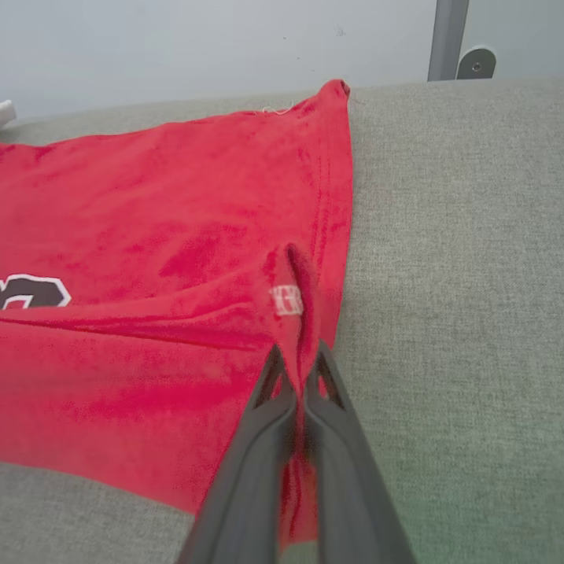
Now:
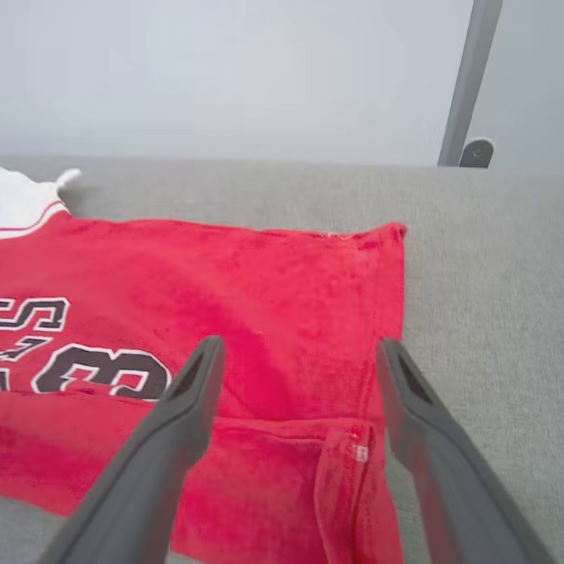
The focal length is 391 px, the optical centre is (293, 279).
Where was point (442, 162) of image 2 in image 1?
[432, 78]
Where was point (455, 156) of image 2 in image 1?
[450, 73]
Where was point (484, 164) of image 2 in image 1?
[486, 76]
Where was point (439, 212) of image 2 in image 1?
[417, 143]
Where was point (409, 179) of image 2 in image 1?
[379, 103]
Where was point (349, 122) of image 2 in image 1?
[313, 41]
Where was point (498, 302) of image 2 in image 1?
[499, 266]
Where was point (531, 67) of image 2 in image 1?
out of view
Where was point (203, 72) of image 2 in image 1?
out of view
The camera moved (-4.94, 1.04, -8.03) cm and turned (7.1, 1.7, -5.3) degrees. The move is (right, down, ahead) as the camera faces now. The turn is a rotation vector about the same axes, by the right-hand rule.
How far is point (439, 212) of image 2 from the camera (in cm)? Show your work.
Same point in image 1: (417, 143)
Lens distortion: small
Corrected for the turn = (417, 143) rotated by (-7.1, -1.7, 5.3) degrees = (410, 207)
Shift in x = 410 - 439 = -29 px
Pixels from centre = 410 - 293 = 117 px
Depth = (focal length · move right - pixels from centre · move ahead) / shift = (391 · (-4.94) - 117 · (-8.03)) / (-29) = (-1931.54 - (-939.51)) / (-29) = -992.03 / (-29) = 34.2 cm
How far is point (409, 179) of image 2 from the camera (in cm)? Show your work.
Same point in image 1: (379, 103)
Lens distortion: small
Corrected for the turn = (379, 103) rotated by (-7.1, -1.7, 5.3) degrees = (376, 167)
Shift in x = 376 - 409 = -33 px
Pixels from centre = 376 - 293 = 83 px
Depth = (focal length · move right - pixels from centre · move ahead) / shift = (391 · (-4.94) - 83 · (-8.03)) / (-33) = (-1931.54 - (-666.49)) / (-33) = -1265.05 / (-33) = 38.3 cm
